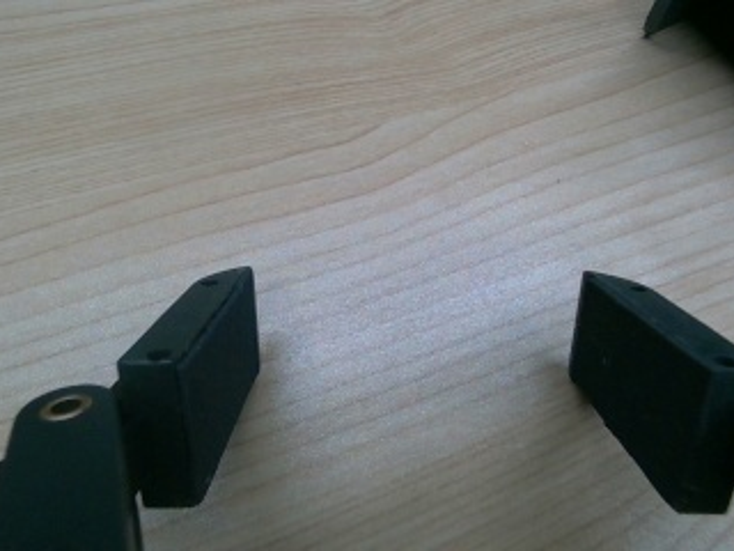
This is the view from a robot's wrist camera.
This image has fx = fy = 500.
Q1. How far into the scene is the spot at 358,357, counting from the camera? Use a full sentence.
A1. Measured from the camera, the spot at 358,357 is 115 millimetres away.

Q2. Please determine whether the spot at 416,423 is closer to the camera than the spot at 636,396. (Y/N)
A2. N.

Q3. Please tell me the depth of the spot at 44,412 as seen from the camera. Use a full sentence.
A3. The spot at 44,412 has a depth from the camera of 62 millimetres.

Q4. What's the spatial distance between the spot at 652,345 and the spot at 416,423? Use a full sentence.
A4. A string stretched from the spot at 652,345 to the spot at 416,423 would measure 52 millimetres.

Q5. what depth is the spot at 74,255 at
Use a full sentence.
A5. The spot at 74,255 lies at roughly 127 millimetres from the camera.

